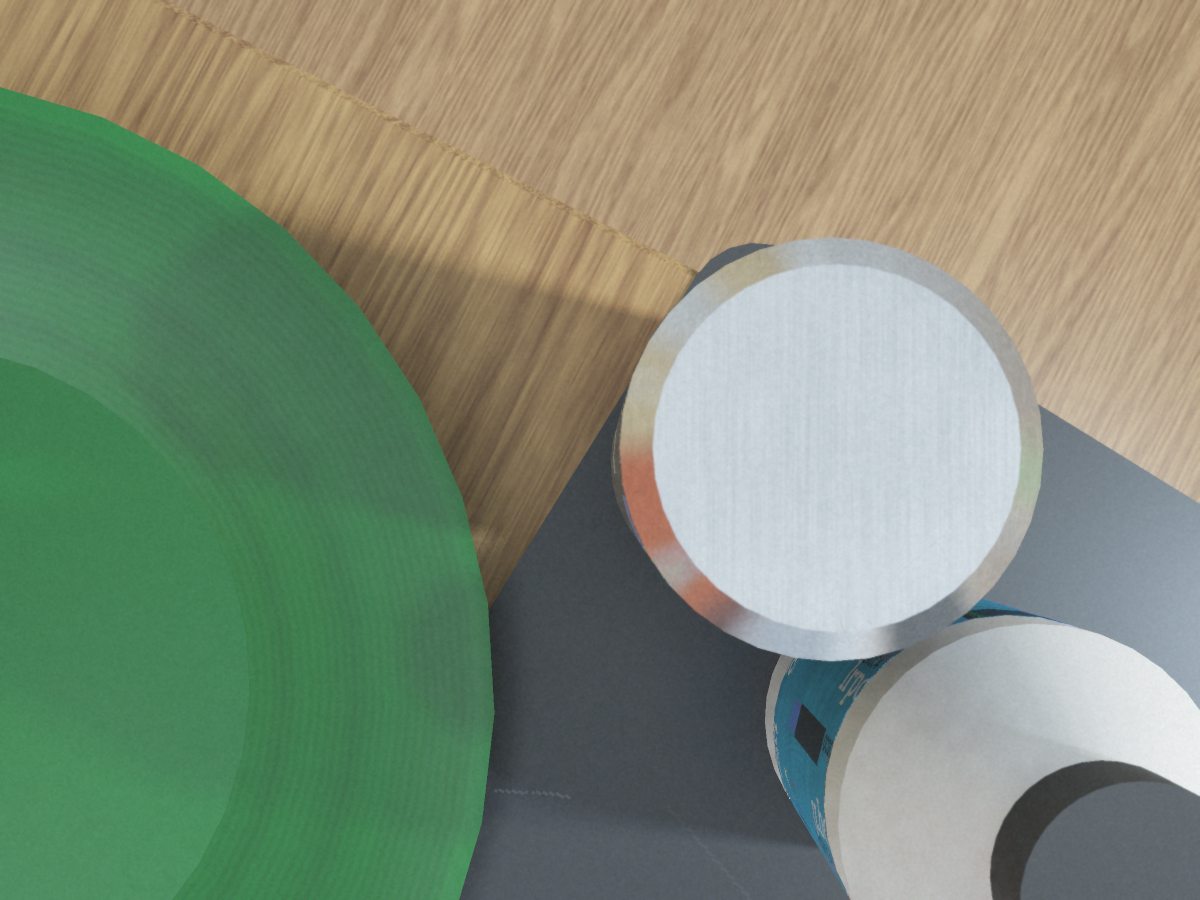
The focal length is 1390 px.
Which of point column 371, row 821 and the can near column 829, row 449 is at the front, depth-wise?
Closer: the can near column 829, row 449
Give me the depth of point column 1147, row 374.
Around 0.915 meters.
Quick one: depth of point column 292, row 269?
0.285 meters from the camera.
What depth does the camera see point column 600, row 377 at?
It's roughly 0.305 meters from the lens.
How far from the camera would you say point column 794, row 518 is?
Approximately 0.170 meters.
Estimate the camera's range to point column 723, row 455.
It's roughly 0.170 meters from the lens.
